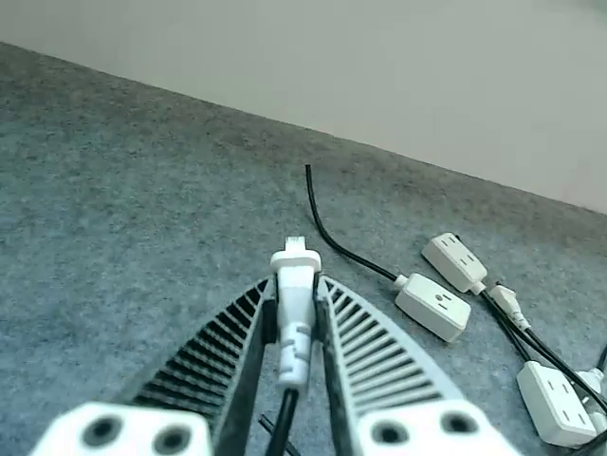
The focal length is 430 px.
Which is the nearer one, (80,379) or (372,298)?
(80,379)

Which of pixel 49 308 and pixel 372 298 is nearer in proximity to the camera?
pixel 49 308

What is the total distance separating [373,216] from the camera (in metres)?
0.413

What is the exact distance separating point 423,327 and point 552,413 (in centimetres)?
9.5

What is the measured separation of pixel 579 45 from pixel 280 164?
33.3 centimetres

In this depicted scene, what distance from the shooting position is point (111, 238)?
0.957 ft

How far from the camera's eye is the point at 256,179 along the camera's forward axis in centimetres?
39.9

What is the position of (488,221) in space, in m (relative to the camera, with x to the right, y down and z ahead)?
(0.207, -0.006, 0.481)

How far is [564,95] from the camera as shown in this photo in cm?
47.5

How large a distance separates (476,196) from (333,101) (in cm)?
20.8

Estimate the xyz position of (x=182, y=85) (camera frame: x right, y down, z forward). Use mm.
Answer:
(-129, -151, 455)

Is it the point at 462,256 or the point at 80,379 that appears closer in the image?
the point at 80,379

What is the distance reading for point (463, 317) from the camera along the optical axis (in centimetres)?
31.0

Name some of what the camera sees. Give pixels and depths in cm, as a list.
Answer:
- pale wall (379,57): 44.7 cm
- white two-prong plug (292,286): 12.8 cm

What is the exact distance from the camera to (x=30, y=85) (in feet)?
1.310

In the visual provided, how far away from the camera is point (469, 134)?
502mm

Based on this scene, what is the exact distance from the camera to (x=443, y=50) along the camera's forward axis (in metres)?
0.444

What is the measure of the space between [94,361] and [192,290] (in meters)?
0.073
